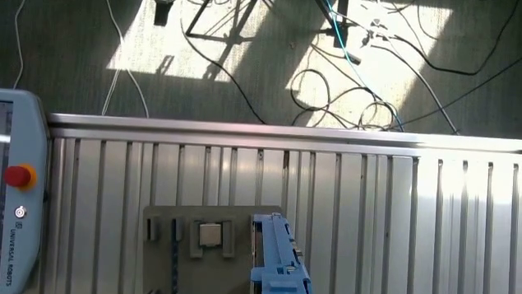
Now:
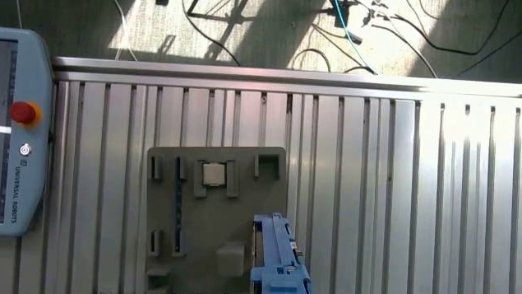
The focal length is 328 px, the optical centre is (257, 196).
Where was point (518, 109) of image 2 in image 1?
[516, 164]
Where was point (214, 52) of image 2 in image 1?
[212, 72]
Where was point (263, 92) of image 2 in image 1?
[260, 149]
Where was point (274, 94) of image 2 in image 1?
[270, 151]
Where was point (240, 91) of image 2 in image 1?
[236, 147]
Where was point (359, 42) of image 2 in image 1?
[358, 62]
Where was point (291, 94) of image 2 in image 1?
[288, 151]
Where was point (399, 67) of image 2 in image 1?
[399, 87]
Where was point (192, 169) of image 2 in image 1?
[188, 229]
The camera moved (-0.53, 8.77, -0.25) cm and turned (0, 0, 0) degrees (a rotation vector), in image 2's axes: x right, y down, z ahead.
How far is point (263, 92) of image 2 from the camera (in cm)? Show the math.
In image 1: (260, 149)
Lens distortion: small
With the camera's turn undone = (260, 149) rotated by (0, 0, 0) degrees = (260, 149)
Disparity in y = 149 - 92 = 57 px
Pixels from centre = 149 - 196 = -47 px
Depth = (focal length * move down - pixels from centre * move ahead) / disparity = (328 * 8.77 - (-47) * (-0.25)) / 57 = (2876.56 - 11.75) / 57 = 2864.81 / 57 = 50.3 cm
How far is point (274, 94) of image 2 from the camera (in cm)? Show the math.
In image 1: (270, 151)
Lens distortion: small
With the camera's turn undone = (270, 151) rotated by (0, 0, 0) degrees = (270, 151)
Disparity in y = 151 - 94 = 57 px
Pixels from centre = 151 - 196 = -45 px
Depth = (focal length * move down - pixels from centre * move ahead) / disparity = (328 * 8.77 - (-45) * (-0.25)) / 57 = (2876.56 - 11.25) / 57 = 2865.31 / 57 = 50.3 cm
